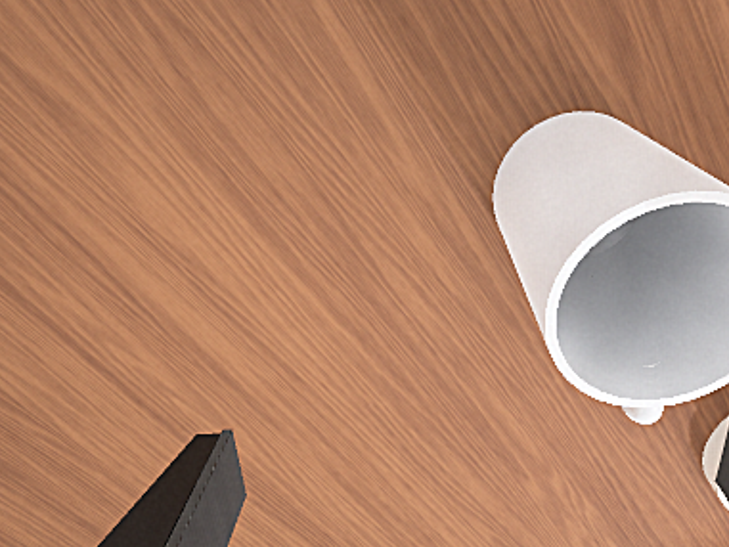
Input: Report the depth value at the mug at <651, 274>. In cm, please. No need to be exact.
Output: 20 cm
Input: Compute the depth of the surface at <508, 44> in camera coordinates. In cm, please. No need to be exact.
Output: 20 cm
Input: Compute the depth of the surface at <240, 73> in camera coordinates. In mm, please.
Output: 218 mm
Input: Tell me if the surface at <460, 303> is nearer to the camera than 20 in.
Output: Yep
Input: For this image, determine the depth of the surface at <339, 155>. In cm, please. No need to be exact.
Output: 23 cm
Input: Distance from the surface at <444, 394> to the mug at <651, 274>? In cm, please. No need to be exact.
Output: 13 cm
